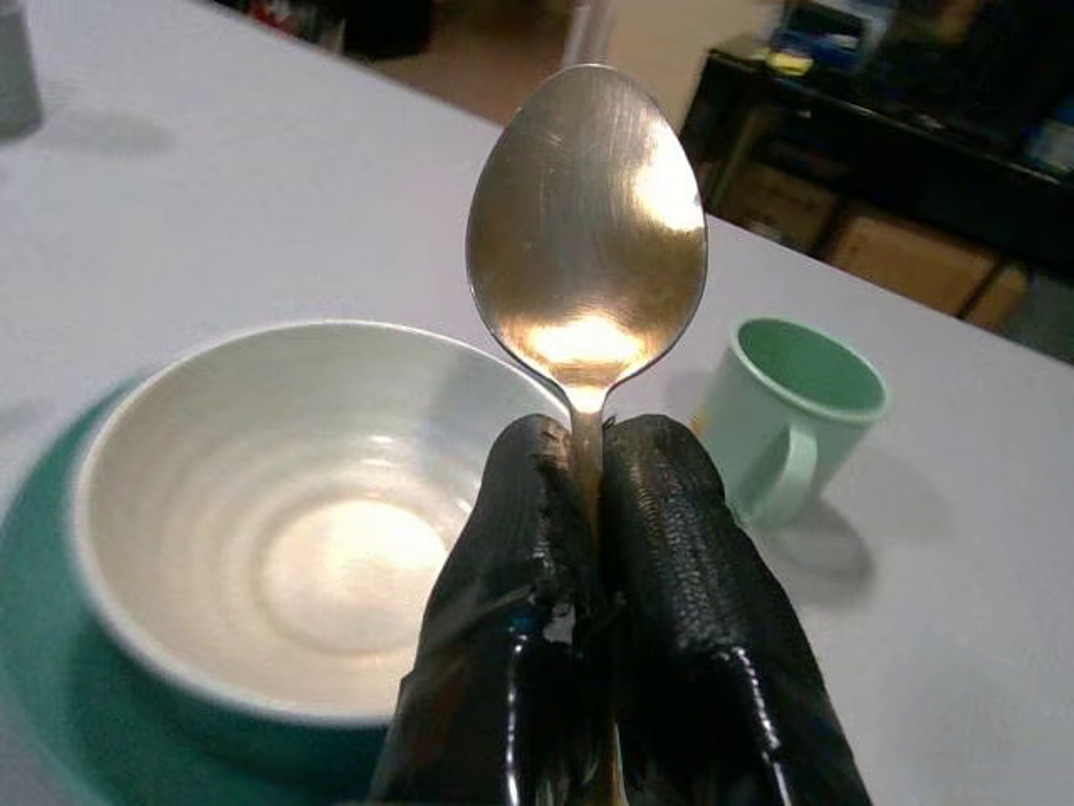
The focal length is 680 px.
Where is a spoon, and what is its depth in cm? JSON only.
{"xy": [588, 242], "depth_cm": 11.5}
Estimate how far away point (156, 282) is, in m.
0.35
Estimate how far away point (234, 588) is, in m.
0.21
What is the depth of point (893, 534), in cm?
35.0
